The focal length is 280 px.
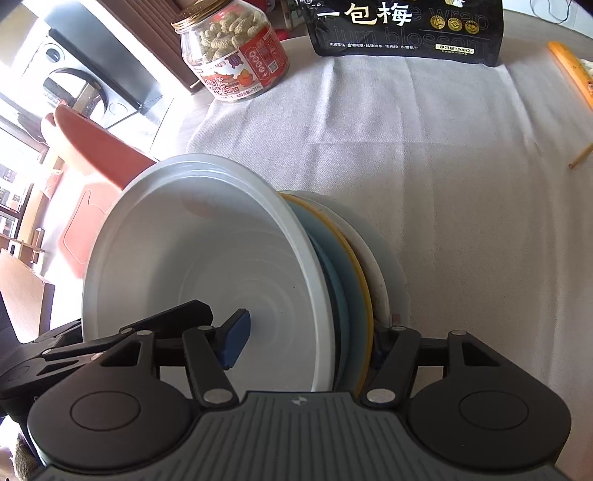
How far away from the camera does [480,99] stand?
216 mm

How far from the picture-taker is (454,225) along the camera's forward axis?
199 millimetres

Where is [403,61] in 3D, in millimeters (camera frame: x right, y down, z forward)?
(127, -230, 262)

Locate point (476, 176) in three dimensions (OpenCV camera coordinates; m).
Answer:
(0.156, -0.065, 0.201)

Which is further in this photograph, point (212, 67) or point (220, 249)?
point (212, 67)

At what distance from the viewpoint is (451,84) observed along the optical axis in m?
0.232

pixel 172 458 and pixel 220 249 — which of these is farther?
pixel 220 249

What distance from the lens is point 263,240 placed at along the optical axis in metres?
0.143

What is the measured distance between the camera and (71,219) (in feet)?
2.116

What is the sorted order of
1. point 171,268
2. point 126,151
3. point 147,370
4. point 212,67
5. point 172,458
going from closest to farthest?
point 172,458 < point 147,370 < point 171,268 < point 212,67 < point 126,151

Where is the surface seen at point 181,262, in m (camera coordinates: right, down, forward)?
(-0.068, 0.007, 0.150)

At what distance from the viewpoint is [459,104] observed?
22.4cm

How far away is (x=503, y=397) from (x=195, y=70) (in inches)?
15.65

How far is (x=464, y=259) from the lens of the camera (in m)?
0.189

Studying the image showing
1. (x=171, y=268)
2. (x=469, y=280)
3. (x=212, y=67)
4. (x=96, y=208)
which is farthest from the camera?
(x=96, y=208)

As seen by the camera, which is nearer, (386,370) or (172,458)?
(172,458)

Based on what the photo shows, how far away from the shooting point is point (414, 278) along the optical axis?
0.656 feet

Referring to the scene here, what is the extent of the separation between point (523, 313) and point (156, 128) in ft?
4.845

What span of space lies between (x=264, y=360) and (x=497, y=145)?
0.268 metres

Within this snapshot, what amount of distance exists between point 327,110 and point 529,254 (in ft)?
0.807

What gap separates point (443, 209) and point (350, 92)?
170mm

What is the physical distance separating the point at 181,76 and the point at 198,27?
3.456 feet

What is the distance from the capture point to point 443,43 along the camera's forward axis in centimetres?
21.7
